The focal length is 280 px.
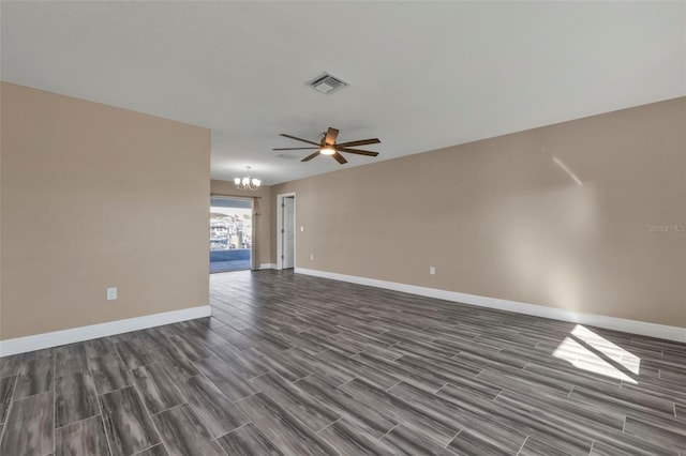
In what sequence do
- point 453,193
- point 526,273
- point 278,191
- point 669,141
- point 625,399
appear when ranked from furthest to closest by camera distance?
1. point 278,191
2. point 453,193
3. point 526,273
4. point 669,141
5. point 625,399

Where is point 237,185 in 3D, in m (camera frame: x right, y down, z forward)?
(-3.03, -1.22, 7.91)

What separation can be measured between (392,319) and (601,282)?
2567mm

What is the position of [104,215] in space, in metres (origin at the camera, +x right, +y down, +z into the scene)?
(-2.71, -0.14, 3.13)

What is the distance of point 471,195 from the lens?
4500 mm

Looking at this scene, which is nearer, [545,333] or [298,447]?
[298,447]

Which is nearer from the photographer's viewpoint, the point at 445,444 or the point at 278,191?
the point at 445,444

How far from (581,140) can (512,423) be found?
11.7 ft

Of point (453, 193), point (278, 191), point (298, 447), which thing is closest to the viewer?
point (298, 447)

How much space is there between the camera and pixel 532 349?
2742 millimetres

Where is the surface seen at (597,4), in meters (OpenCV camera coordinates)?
(1.65, -1.45, 1.79)

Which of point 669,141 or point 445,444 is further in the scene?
point 669,141

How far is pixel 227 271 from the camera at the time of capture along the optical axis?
8.17m

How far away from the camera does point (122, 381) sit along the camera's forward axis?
2166 millimetres

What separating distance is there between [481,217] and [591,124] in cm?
172

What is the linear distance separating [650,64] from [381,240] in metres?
4.18

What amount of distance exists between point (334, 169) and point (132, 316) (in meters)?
4.74

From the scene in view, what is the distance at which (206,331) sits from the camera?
10.7ft

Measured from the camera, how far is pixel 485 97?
9.86 ft

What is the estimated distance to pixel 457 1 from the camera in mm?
1759

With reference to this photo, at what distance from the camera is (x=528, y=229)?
3.92 metres

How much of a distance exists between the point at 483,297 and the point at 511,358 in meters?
1.87

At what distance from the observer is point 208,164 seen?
3.87m
